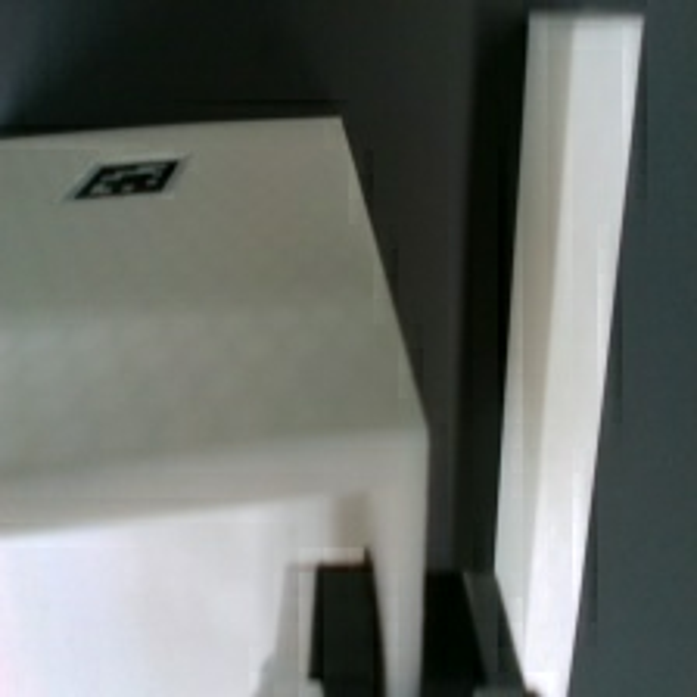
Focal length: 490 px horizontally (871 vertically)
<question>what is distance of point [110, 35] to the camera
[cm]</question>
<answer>15.5 centimeters.</answer>
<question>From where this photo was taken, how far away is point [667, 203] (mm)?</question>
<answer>186 millimeters.</answer>
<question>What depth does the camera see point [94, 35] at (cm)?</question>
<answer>15.4 centimeters.</answer>
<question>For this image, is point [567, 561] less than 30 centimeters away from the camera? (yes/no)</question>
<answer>Yes.</answer>
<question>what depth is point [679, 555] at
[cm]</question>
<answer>22.5 centimeters.</answer>
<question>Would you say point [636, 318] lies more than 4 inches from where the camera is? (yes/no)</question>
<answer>Yes.</answer>
